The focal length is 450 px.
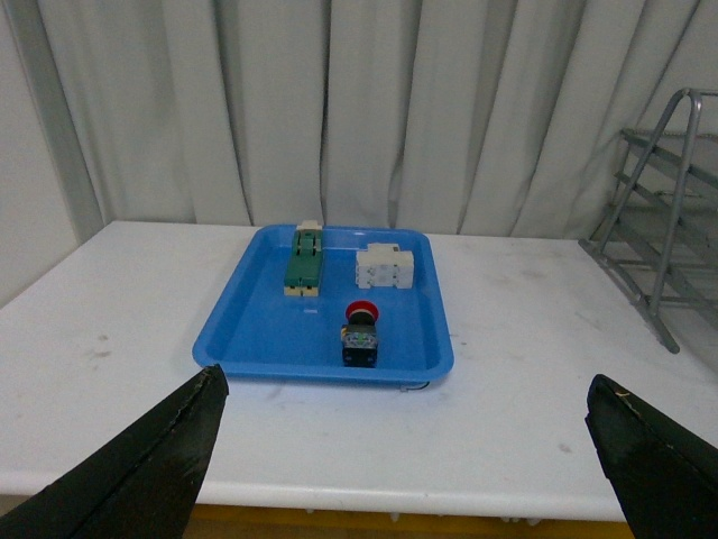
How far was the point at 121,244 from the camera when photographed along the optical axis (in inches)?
27.19

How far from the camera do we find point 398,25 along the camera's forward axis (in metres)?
0.563

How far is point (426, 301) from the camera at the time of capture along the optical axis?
0.556 meters

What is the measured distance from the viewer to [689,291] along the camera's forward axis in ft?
1.696

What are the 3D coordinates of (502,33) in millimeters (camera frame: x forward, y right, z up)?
(572, 185, 313)

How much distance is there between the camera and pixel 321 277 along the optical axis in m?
0.612

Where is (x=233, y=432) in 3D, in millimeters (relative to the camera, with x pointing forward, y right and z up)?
(401, -112, -140)

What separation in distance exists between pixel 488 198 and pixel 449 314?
0.775 feet

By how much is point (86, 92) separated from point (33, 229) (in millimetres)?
207

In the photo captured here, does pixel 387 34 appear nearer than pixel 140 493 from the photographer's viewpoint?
No

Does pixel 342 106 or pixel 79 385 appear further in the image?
pixel 342 106

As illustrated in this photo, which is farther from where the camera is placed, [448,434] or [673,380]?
[673,380]

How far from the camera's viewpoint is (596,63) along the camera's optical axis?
57.8 cm

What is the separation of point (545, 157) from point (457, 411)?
0.416 meters

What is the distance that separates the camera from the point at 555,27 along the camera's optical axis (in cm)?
57.0

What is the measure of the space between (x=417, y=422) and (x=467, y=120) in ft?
1.397

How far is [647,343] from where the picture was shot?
0.526m
